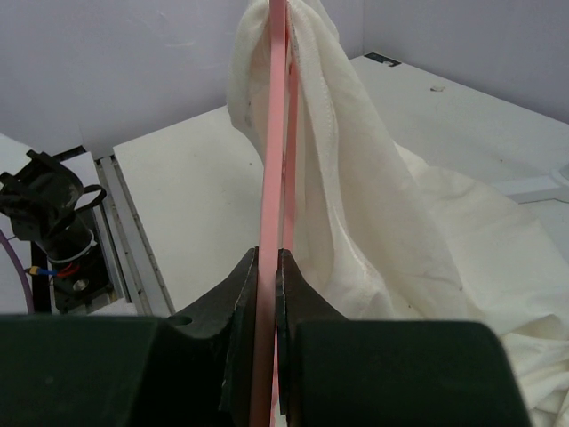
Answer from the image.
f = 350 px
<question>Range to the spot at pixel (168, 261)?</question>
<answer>47.8 cm</answer>
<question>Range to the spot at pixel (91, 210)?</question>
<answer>57.3 cm</answer>
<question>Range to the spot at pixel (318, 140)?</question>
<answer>17.2 cm</answer>
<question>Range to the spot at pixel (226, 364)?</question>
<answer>6.9 cm</answer>
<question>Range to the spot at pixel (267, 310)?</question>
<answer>11.1 cm</answer>
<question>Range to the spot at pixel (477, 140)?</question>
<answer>59.0 cm</answer>
